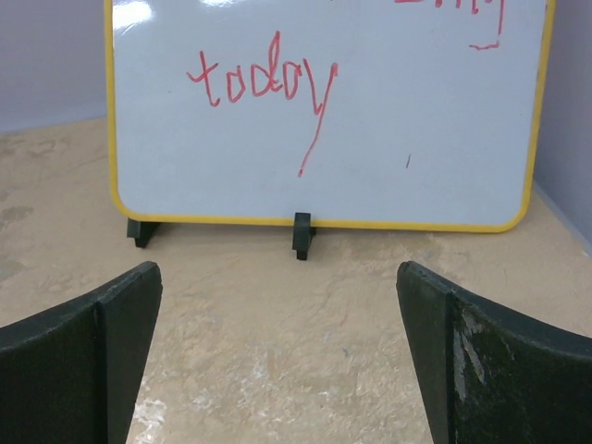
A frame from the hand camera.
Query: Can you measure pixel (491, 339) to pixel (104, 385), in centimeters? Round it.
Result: 9 cm.
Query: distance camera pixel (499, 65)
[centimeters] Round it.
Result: 32 cm.
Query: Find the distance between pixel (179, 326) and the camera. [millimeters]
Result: 303 mm.
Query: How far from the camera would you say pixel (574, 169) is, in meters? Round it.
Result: 0.36 m.
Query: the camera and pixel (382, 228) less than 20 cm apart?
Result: No.
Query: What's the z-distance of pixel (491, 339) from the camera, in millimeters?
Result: 85 mm.
